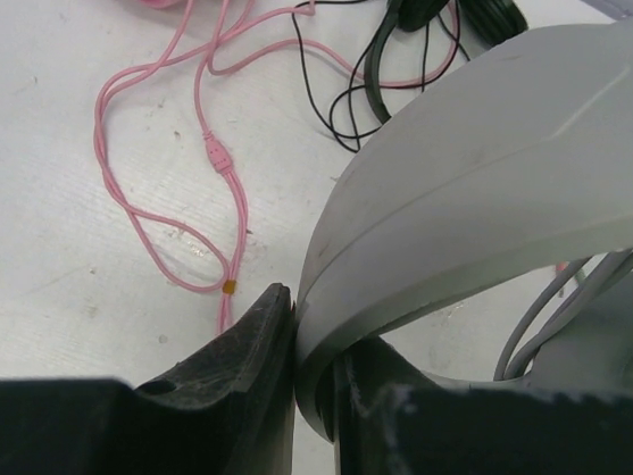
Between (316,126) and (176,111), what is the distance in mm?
119

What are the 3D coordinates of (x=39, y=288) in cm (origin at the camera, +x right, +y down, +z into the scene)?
(-21.4, 3.9, 38.3)

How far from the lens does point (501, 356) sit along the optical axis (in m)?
0.421

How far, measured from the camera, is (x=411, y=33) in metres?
0.456

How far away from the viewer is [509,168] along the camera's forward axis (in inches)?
2.94

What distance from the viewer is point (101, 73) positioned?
1.321ft

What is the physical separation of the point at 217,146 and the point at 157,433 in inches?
14.86

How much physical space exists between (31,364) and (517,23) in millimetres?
487

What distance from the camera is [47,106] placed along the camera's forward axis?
0.393 m

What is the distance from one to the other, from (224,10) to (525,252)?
1.334 ft

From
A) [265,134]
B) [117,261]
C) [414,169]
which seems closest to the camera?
[414,169]

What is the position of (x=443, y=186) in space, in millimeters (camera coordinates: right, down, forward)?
(21, -8, 81)

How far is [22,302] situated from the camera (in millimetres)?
380

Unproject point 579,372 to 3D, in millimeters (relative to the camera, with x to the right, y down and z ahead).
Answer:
(90, 46, 164)

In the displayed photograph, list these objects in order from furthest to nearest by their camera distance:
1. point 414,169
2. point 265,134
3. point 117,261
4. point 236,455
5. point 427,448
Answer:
point 265,134, point 117,261, point 414,169, point 236,455, point 427,448

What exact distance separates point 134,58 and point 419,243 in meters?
0.396

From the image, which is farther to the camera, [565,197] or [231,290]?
[231,290]

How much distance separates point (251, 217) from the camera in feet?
1.371

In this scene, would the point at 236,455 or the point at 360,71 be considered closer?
the point at 236,455

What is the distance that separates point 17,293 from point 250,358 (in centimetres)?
36.4

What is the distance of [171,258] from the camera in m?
0.403

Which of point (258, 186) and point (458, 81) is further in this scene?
point (258, 186)

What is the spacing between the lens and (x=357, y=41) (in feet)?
1.461
